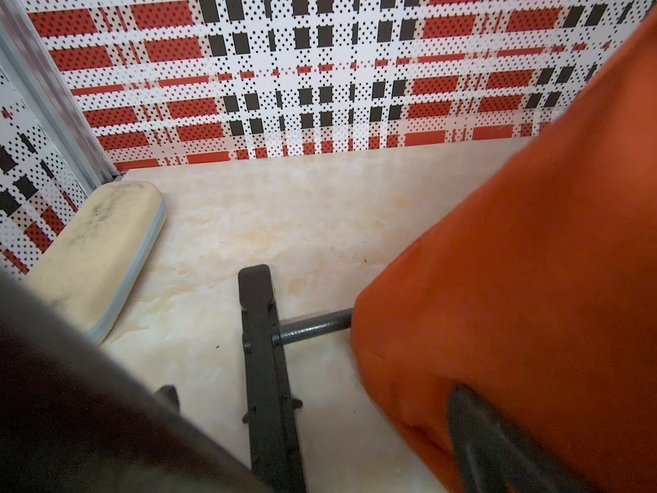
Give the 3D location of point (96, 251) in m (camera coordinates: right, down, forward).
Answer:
(-0.193, 0.004, 0.218)

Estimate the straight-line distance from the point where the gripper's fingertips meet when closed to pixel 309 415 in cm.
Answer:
9.5

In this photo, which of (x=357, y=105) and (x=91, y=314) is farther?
(x=357, y=105)

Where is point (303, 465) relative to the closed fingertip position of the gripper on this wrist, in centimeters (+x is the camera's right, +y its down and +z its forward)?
(-0.9, 6.7, 6.2)

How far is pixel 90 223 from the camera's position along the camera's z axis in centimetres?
23.7

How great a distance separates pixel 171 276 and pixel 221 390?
0.396 ft

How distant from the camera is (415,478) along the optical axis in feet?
0.51

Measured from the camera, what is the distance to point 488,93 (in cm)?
44.3

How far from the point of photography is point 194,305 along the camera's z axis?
0.760ft

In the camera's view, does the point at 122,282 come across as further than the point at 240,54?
No

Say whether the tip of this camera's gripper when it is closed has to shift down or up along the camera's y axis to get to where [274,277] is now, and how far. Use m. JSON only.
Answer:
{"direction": "up", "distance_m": 0.023}

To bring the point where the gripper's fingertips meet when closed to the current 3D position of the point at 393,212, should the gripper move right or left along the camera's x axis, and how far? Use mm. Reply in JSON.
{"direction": "right", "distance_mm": 78}

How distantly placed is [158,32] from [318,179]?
0.848 feet

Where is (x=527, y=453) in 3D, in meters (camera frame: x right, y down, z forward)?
(0.045, 0.044, 0.066)

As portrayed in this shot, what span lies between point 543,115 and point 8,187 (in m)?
0.76

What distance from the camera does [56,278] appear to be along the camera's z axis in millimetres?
198

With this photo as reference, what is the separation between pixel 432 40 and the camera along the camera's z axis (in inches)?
15.08

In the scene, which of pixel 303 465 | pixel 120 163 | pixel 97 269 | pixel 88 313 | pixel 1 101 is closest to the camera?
pixel 303 465

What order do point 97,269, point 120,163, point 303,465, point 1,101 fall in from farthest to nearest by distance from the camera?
point 120,163, point 1,101, point 97,269, point 303,465

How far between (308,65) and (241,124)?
0.419 feet

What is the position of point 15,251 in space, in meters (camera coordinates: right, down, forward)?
(-0.363, 0.006, 0.299)

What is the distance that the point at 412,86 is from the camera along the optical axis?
0.42 meters

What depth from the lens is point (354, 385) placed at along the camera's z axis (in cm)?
18.9

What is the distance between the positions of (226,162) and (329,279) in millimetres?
264

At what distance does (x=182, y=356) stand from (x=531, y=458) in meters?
0.21

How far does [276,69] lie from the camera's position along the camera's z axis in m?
0.38
